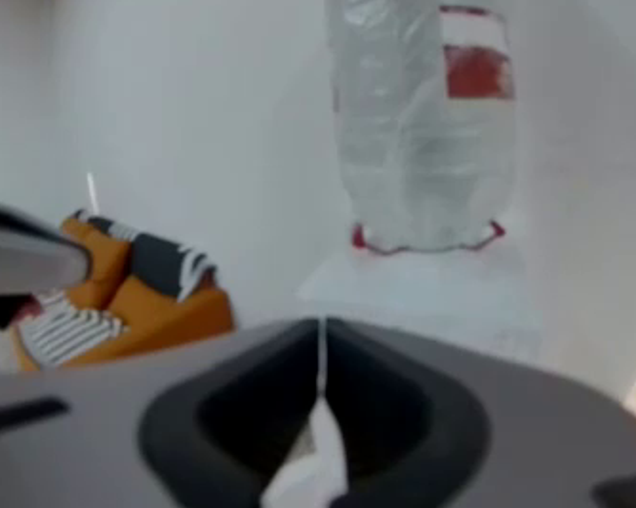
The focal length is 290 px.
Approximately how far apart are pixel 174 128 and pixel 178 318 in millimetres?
618

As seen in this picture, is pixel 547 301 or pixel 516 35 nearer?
pixel 516 35

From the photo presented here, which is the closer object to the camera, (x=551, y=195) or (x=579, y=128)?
(x=579, y=128)

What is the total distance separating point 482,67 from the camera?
0.729ft

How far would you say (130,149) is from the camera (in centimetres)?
105.7

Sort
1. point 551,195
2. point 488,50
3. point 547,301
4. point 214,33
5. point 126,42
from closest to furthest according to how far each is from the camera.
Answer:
1. point 488,50
2. point 551,195
3. point 547,301
4. point 214,33
5. point 126,42

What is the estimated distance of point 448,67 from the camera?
0.728 ft

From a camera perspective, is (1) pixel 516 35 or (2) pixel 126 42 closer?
(1) pixel 516 35

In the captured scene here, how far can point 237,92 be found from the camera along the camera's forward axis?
653mm

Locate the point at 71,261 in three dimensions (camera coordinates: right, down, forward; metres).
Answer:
(-0.145, 0.012, 0.143)

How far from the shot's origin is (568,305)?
0.46 m

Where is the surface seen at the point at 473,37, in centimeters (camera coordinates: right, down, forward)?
(15.7, -20.6, 20.6)

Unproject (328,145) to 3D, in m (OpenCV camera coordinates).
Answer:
(0.023, -0.232, 0.582)

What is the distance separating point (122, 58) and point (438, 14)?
1.32 meters

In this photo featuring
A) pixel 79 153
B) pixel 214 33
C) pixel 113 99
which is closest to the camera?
pixel 214 33

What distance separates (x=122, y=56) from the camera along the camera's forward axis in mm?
887

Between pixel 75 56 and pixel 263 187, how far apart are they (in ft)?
5.76

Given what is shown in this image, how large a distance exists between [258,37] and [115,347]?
0.89m

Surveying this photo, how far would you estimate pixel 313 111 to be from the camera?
56.8 centimetres

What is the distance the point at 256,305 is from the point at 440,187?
2.510 ft

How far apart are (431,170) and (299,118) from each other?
1.360 ft

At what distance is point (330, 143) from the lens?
1.893 ft

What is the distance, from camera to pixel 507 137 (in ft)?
0.88
